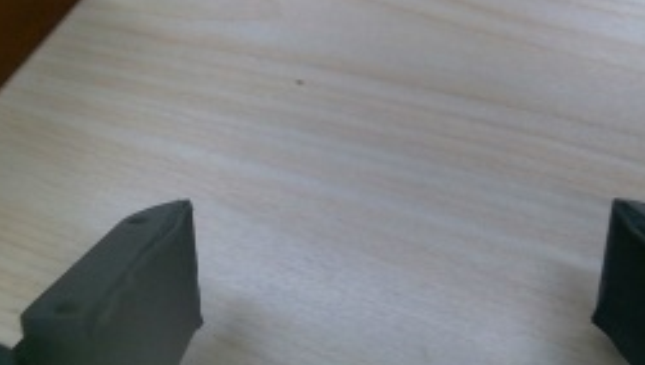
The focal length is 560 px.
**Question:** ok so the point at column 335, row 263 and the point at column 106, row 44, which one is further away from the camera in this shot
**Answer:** point at column 106, row 44

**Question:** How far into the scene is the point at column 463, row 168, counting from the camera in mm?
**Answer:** 125

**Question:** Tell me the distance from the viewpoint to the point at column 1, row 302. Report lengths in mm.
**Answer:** 121

